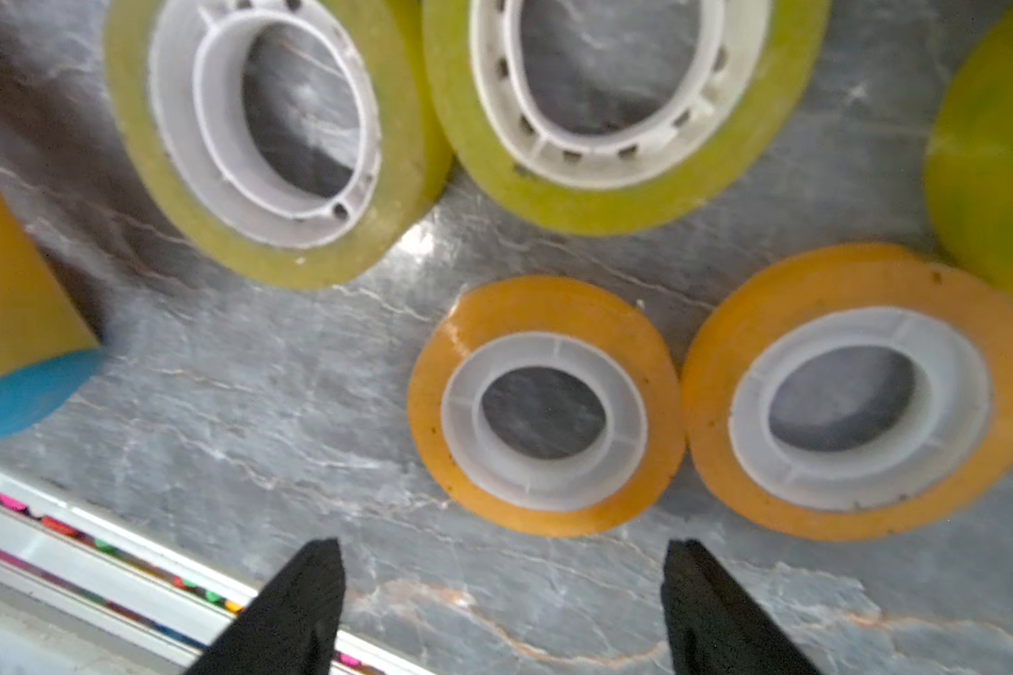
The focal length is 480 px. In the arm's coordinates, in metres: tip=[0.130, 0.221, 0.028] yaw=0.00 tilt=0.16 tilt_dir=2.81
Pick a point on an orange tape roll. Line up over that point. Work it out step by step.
Orange tape roll: at (553, 322)
Going straight down, the gripper lands at: (507, 522)
Offset right in the picture ≈ 0.007 m
Offset up in the picture ≈ 0.046 m
Picture right, in the arm's axes = (cos(yaw), sin(yaw)) = (cos(0.00), sin(0.00)) = (1.000, 0.000)
Picture up, in the arm's axes = (-sin(yaw), cos(yaw)) = (0.000, 1.000)
Move = offset right * picture right + offset up * picture up = 0.007 * (1.000, 0.000) + 0.046 * (0.000, 1.000) = (0.007, 0.046) m
Goal = tip + move = (0.130, 0.221) + (0.007, 0.046) = (0.137, 0.267) m
Distance to move = sqrt(0.007^2 + 0.046^2) = 0.047 m
Lined up to begin with (within 0.02 m)? 0.047 >= 0.02, so no
